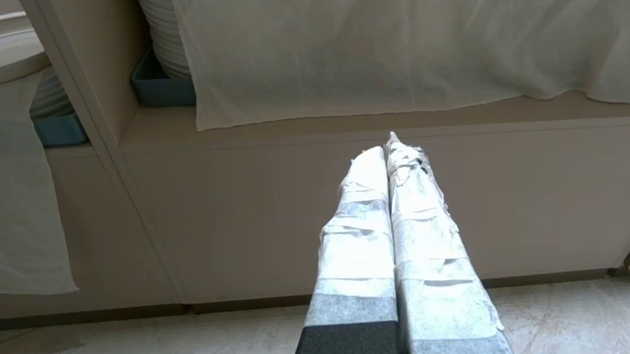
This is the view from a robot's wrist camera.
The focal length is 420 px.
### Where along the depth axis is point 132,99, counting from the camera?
In camera coordinates, point 132,99 has a depth of 23.7 in.

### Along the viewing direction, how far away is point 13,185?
The camera is separated from point 13,185 by 22.4 in.

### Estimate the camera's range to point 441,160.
The camera sees point 441,160 at a depth of 22.9 in.

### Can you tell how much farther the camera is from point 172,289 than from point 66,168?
From the camera, point 172,289 is more distant than point 66,168 by 7.1 in.

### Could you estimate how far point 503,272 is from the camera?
Relative to the camera, point 503,272 sits at a depth of 29.8 in.

